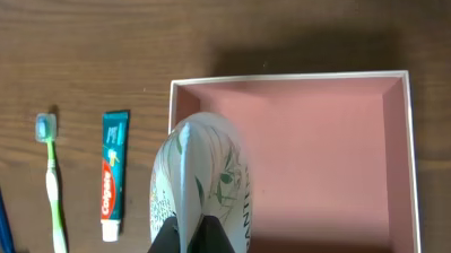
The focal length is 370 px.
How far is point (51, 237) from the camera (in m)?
0.45
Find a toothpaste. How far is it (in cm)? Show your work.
Position in the image: (115, 124)
Edge pixels: (112, 241), (116, 112)
Size in pixels = sqrt((116 - 112)^2 + (241 - 112)^2) = 129 px
Actual size ≈ 14.6 cm
Distance from the camera = focal length * actual size / size in pixels = 370 * 14.6 / 129 = 41.9 cm
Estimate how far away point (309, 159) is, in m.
0.37
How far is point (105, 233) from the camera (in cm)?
40.5
